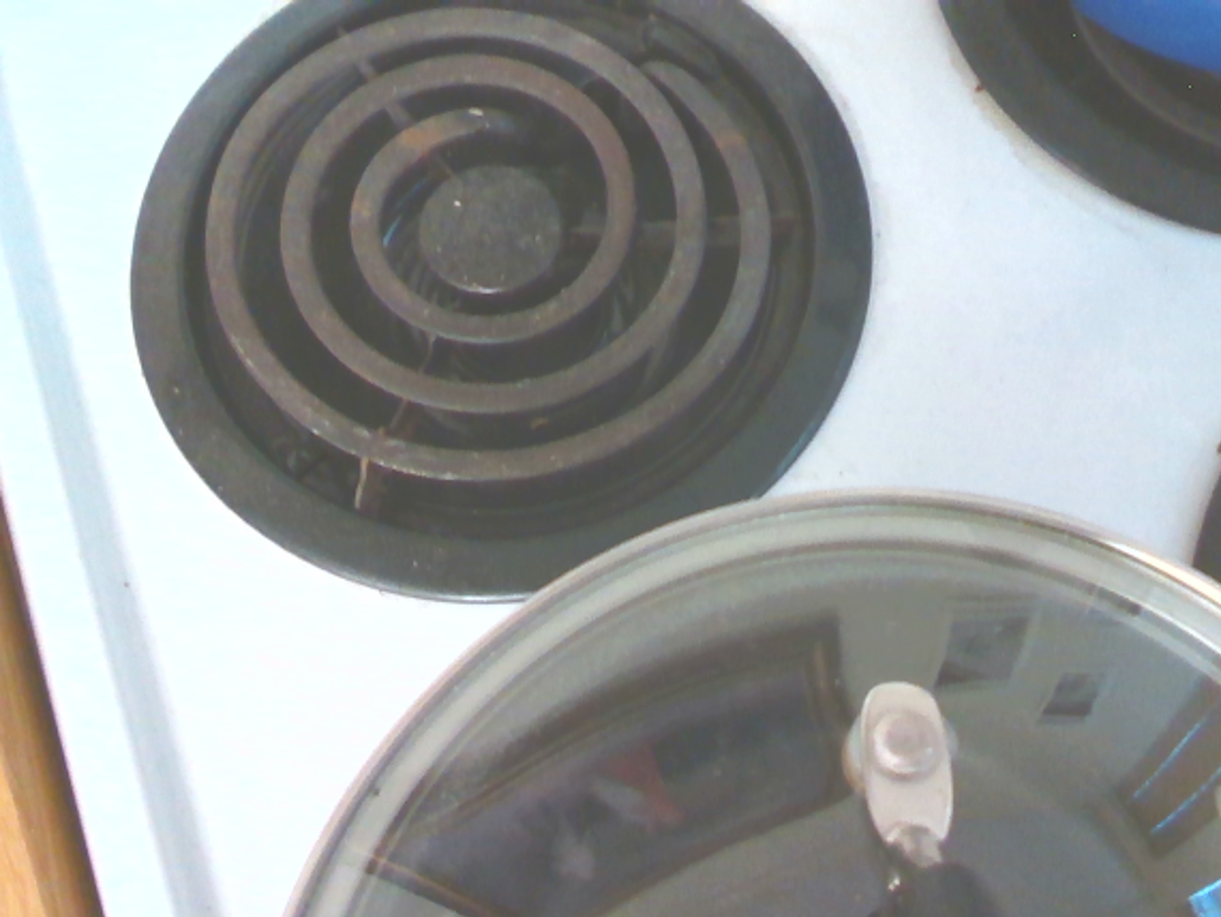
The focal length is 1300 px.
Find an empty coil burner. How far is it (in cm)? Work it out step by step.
Location: (498, 271)
Edge pixels: (136, 297), (866, 297)
Size in pixels = 866 - 136 = 730 px
Actual size ≈ 17.7 cm
Distance = focal length · actual size / size in pixels = 1300 · 17.7 / 730 = 31.5 cm
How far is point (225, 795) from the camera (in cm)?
29.3
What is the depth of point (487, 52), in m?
0.334
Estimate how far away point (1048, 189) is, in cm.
33.0
